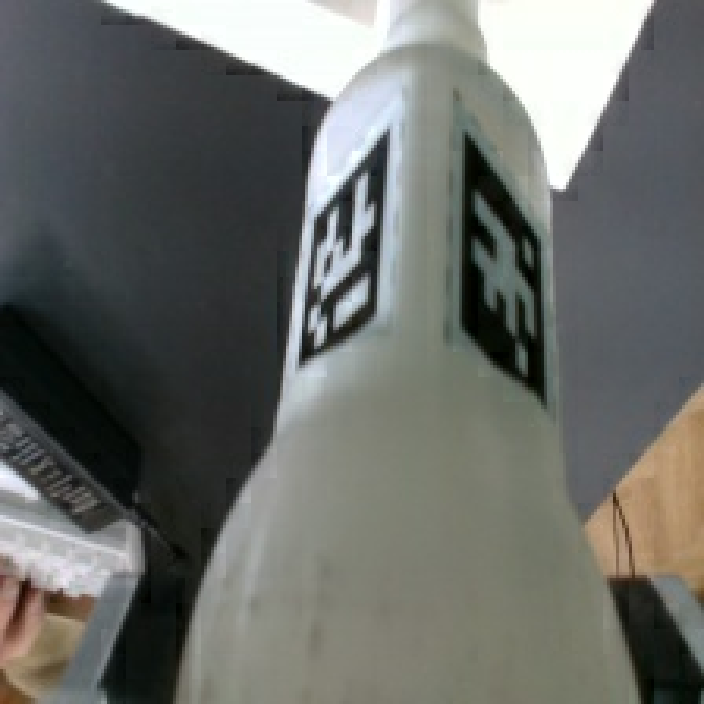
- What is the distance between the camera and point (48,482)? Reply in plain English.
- The distance from the camera to point (48,482) is 35.4cm.
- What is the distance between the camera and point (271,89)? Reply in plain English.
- The distance from the camera to point (271,89) is 22.9cm.
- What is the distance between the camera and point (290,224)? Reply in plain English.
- The distance from the camera to point (290,224) is 26.7cm.
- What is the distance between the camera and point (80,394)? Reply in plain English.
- The distance from the camera to point (80,394) is 35.2cm.
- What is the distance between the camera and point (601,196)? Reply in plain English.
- The distance from the camera to point (601,196) is 24.3cm.
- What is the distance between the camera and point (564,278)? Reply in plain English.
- The distance from the camera to point (564,278) is 27.1cm.
